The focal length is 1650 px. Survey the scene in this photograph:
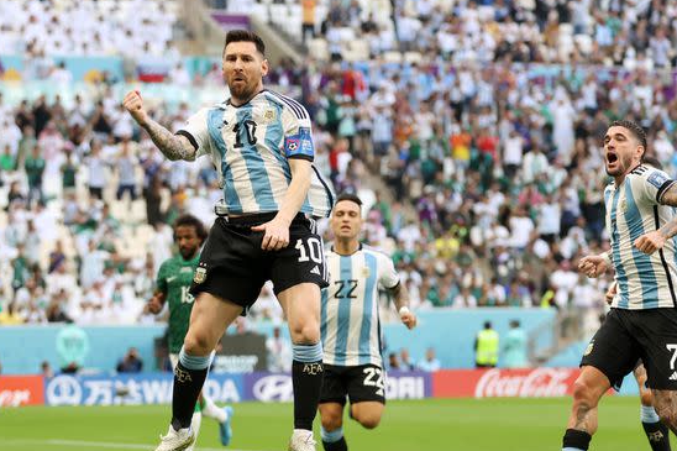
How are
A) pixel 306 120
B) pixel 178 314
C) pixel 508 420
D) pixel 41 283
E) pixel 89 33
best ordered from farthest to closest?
pixel 89 33 > pixel 41 283 > pixel 508 420 > pixel 178 314 > pixel 306 120

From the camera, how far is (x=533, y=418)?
25.7m

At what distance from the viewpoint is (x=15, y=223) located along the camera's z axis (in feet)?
105

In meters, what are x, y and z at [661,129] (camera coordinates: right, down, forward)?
(8.11, -2.42, 41.42)

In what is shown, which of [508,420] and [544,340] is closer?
[508,420]

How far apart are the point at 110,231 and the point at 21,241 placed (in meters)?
1.88

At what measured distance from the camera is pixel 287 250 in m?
9.56

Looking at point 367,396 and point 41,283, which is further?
point 41,283

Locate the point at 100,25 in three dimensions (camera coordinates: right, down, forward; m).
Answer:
(-5.52, -4.65, 38.39)

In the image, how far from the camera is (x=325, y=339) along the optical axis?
45.6 feet

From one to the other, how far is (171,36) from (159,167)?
19.9 ft

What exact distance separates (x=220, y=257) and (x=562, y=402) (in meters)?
22.4

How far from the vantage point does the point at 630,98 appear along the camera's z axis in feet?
138

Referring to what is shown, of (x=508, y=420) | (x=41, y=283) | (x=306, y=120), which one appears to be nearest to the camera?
(x=306, y=120)

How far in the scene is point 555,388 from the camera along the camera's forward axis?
114 feet

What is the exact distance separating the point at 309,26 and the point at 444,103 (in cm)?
447

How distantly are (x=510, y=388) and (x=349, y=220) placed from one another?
20.9 metres

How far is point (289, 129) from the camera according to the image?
9.63 m

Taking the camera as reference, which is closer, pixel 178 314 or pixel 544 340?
pixel 178 314

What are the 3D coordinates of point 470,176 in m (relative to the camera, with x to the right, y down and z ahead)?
(3.04, -1.14, 38.09)

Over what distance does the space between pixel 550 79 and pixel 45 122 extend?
45.1 ft

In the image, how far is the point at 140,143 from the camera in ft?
115

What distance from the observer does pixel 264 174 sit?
9.60 m
